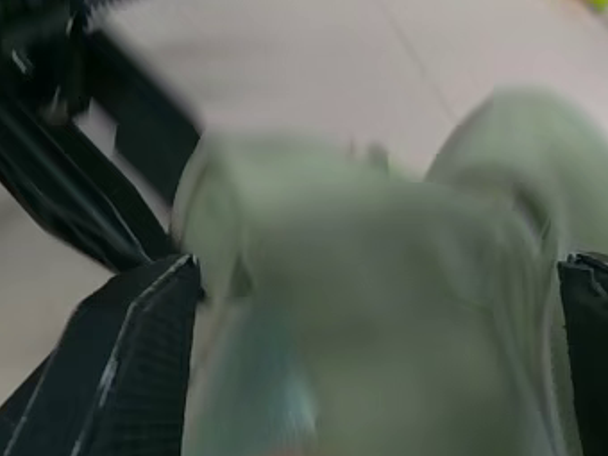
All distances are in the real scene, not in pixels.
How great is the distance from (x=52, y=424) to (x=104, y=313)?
0.055 feet

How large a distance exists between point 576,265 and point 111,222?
99 millimetres

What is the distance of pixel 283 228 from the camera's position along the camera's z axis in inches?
4.80

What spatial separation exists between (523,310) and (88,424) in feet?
0.23

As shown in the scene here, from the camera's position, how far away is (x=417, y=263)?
0.11m

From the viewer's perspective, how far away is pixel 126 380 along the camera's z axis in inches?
2.78

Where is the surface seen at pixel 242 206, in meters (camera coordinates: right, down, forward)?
(-0.011, -0.004, 0.123)

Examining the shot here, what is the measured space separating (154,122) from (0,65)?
0.153ft

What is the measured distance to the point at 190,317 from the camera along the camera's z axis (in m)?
0.10

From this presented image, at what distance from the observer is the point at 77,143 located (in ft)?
0.54

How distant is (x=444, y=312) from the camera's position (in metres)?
0.11

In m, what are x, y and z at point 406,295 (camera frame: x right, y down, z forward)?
(0.017, 0.011, 0.112)

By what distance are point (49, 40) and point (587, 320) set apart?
145 millimetres

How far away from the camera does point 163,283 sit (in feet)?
0.30

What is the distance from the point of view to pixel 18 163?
160 millimetres

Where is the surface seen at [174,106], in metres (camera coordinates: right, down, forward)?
(-0.037, -0.035, 0.200)

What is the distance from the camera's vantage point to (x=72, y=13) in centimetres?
18.0

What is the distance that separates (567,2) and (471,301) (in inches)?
14.70
